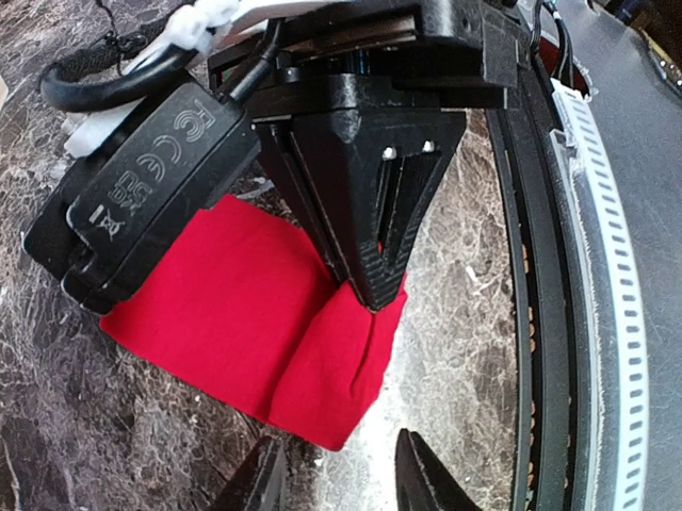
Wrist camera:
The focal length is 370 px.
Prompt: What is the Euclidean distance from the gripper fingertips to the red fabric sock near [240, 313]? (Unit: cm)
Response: 7.1 centimetres

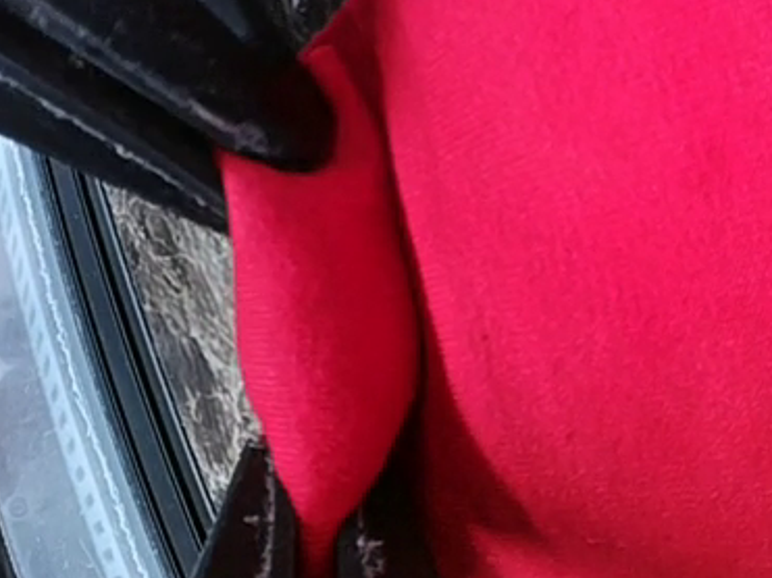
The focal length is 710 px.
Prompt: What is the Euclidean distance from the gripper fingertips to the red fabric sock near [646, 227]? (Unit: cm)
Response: 4.7 centimetres

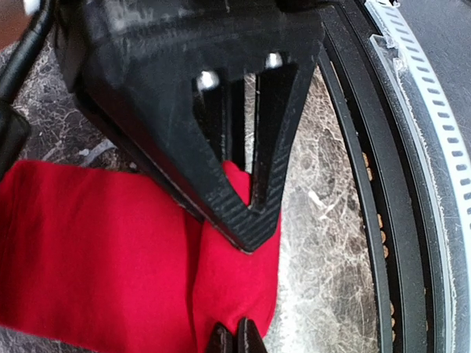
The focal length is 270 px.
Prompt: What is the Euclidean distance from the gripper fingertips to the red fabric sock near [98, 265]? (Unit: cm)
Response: 6.1 centimetres

